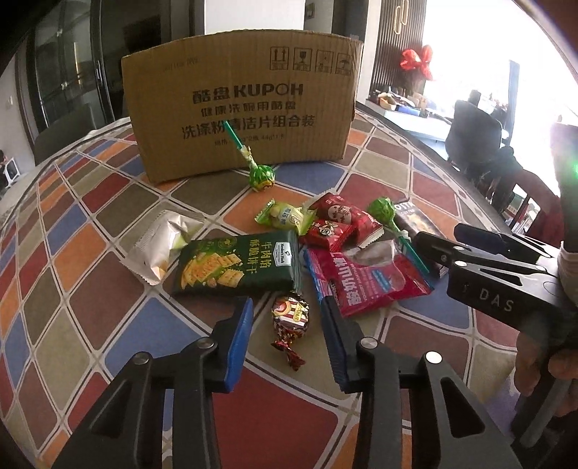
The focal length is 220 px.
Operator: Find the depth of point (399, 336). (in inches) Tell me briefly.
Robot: 4.9 inches or so.
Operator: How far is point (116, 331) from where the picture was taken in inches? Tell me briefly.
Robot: 4.5 inches or so.
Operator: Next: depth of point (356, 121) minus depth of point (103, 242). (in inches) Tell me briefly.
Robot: It's 8.4 inches deeper.
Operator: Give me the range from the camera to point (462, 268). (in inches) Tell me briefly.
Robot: It's about 3.4 inches away.
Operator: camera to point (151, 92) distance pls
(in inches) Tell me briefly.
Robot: Around 5.3 inches.
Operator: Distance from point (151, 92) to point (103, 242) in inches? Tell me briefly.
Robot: Around 5.9 inches.
